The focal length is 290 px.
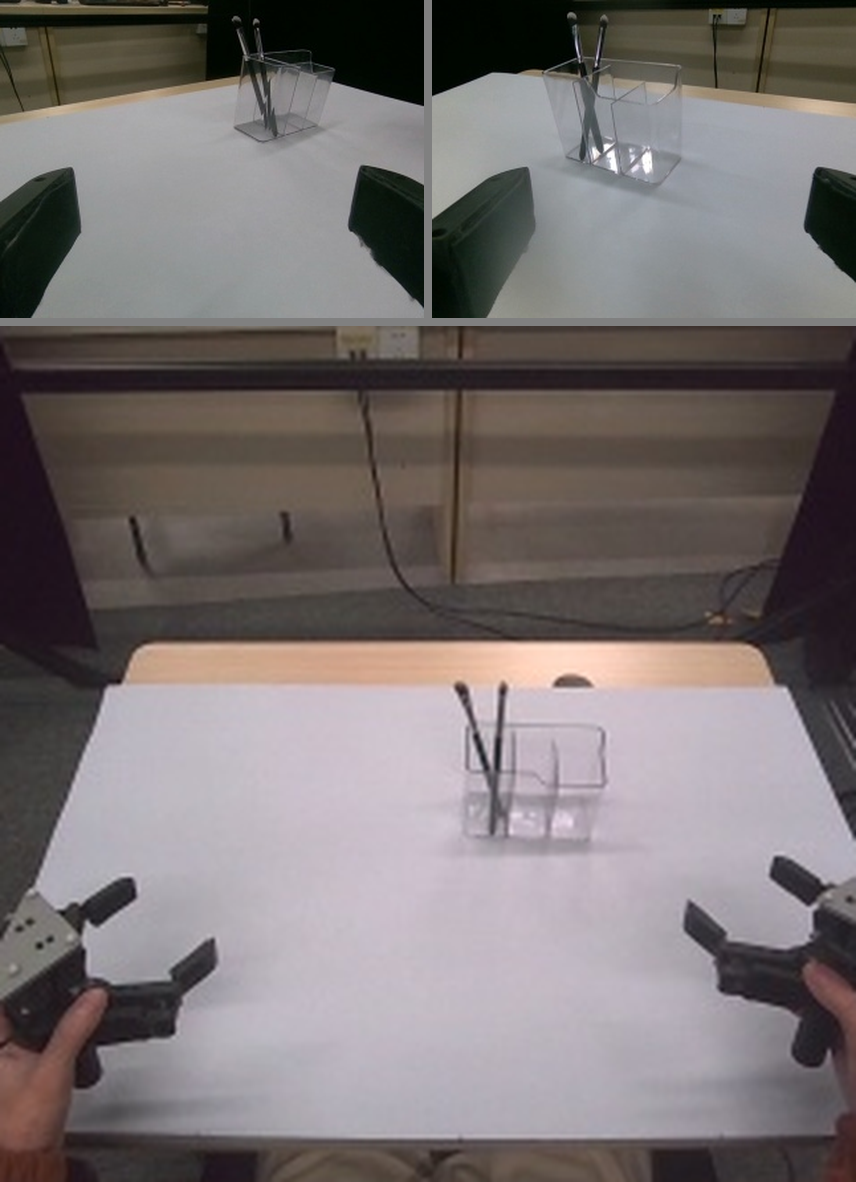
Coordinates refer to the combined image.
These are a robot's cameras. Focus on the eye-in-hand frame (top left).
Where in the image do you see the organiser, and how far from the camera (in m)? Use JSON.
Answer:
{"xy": [285, 93], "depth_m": 0.365}

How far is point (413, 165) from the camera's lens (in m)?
0.372

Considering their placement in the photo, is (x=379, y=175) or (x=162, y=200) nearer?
(x=379, y=175)

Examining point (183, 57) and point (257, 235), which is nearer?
point (257, 235)

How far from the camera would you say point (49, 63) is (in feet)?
4.207

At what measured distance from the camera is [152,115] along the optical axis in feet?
1.410

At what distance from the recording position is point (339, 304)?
193mm

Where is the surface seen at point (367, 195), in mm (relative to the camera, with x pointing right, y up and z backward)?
(50, -12, -98)

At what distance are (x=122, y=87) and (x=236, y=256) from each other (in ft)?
5.111

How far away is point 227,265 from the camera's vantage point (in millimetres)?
208

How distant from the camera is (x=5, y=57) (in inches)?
45.19

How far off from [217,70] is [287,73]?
1178mm

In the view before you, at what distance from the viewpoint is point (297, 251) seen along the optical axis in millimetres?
228

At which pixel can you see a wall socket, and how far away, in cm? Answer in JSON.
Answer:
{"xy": [4, 35], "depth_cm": 110.2}

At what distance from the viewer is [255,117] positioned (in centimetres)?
38.3

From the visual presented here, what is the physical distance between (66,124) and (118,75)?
4.219 ft

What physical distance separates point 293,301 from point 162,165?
186 millimetres

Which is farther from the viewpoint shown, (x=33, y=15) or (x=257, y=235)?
(x=33, y=15)

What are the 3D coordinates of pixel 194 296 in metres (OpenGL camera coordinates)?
(-0.012, -0.088, -0.184)
